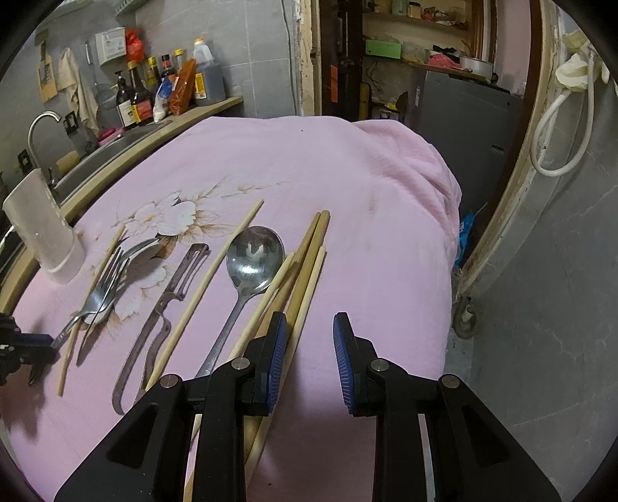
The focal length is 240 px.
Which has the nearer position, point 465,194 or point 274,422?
point 274,422

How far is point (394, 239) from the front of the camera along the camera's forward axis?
0.177m

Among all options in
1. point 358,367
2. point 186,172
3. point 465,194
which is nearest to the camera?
point 358,367

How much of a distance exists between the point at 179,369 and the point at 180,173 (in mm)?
266

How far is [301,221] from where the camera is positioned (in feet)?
0.662

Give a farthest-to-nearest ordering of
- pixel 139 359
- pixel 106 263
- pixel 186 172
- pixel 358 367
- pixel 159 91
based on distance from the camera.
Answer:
pixel 159 91 → pixel 186 172 → pixel 106 263 → pixel 139 359 → pixel 358 367

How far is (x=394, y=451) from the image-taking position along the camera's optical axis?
4.1 centimetres

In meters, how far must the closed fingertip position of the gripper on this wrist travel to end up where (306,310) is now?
0.015

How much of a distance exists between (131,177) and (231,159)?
198 mm

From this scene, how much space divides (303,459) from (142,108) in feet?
3.144

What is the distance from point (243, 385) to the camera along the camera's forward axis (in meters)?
0.071

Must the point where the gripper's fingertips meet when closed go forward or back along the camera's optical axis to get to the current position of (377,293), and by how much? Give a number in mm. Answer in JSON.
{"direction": "forward", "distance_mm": 20}

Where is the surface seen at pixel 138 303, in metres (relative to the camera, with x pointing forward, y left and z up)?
(0.154, 0.135, -0.037)

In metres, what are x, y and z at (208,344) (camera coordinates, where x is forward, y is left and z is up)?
(0.132, 0.061, -0.054)

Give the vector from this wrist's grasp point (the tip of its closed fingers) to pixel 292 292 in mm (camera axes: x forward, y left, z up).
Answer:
(22, 10, 14)

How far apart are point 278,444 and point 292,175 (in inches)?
9.54

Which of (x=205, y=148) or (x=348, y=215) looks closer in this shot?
(x=348, y=215)

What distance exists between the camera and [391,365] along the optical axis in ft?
0.251

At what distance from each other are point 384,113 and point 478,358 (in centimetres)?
160.0

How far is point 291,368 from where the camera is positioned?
0.399 ft

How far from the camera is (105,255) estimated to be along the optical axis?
0.188m

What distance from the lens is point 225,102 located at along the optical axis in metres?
0.610

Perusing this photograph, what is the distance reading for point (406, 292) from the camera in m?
0.148

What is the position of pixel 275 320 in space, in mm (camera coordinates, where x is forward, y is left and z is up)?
(111, 15, -30)

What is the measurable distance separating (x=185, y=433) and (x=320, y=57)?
2.641ft

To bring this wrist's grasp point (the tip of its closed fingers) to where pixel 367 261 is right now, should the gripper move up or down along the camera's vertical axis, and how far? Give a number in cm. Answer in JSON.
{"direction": "up", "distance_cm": 3.4}
